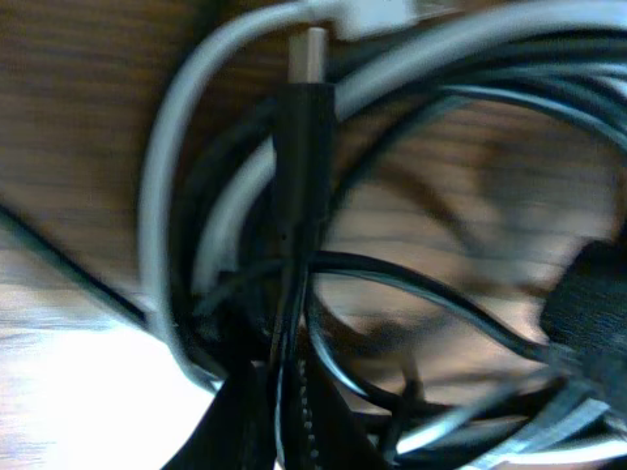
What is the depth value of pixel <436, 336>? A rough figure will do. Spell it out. one hundred twenty-eight millimetres
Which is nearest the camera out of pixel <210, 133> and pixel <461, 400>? pixel <210, 133>
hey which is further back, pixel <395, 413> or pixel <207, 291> pixel <395, 413>
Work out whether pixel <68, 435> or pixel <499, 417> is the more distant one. pixel <499, 417>
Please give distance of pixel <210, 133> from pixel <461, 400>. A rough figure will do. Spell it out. one hundred fourteen millimetres
